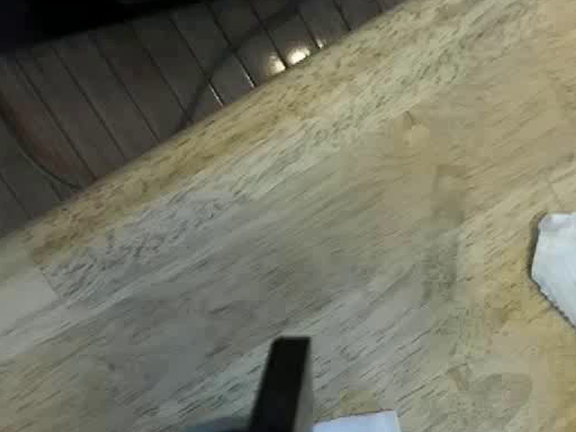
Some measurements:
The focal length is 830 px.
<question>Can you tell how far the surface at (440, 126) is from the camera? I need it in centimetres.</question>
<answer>40cm.</answer>
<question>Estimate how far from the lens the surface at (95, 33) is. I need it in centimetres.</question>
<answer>119cm.</answer>
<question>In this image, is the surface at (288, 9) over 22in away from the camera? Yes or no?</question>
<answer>Yes.</answer>
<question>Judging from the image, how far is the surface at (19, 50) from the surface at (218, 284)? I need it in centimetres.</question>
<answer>88cm.</answer>
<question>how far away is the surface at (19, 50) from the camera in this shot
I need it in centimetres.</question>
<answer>119cm.</answer>
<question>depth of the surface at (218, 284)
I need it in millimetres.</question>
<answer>411mm.</answer>
